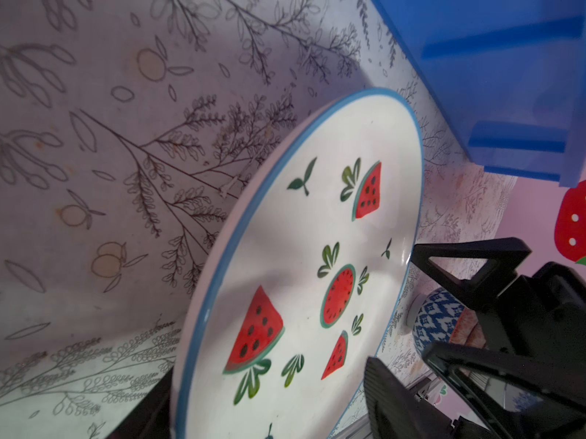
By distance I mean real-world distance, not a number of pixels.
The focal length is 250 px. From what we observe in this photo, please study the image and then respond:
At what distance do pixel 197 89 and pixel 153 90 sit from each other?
1.6 cm

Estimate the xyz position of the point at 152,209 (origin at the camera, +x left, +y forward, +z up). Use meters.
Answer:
(0.056, 0.096, 0.003)

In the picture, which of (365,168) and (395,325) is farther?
(395,325)

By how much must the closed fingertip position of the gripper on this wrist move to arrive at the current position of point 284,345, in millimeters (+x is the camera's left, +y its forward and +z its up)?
(-1, 41, -10)

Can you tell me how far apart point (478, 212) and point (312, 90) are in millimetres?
447

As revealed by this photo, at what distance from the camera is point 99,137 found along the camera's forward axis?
0.08m

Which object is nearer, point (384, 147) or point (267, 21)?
point (267, 21)

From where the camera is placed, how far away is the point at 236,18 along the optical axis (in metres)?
0.10

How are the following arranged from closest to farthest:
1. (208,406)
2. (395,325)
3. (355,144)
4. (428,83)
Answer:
1. (208,406)
2. (355,144)
3. (428,83)
4. (395,325)

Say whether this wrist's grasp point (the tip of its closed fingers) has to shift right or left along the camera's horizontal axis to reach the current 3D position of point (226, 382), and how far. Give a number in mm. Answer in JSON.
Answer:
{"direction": "left", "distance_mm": 22}

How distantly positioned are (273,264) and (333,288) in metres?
0.07

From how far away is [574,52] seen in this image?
13.4 centimetres

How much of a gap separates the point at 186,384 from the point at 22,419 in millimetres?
76

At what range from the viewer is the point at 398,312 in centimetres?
31.4

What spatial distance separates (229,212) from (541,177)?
36.0 cm

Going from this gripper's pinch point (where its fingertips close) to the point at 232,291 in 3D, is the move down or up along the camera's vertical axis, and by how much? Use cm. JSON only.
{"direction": "up", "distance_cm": 3.0}

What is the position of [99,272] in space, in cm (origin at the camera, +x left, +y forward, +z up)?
(7.3, 8.8, -1.9)

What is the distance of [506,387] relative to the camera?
0.14 m

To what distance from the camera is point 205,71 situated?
0.10m

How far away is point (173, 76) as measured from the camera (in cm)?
9.0

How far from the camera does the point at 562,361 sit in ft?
0.51

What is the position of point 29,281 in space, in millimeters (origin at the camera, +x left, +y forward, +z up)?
(87, 75, -19)

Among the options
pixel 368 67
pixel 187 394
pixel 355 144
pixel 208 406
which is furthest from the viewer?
pixel 368 67

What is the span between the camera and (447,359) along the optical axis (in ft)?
0.45

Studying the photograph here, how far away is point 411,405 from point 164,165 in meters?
0.11

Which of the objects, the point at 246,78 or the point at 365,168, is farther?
the point at 365,168

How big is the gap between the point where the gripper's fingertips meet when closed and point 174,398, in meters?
0.04
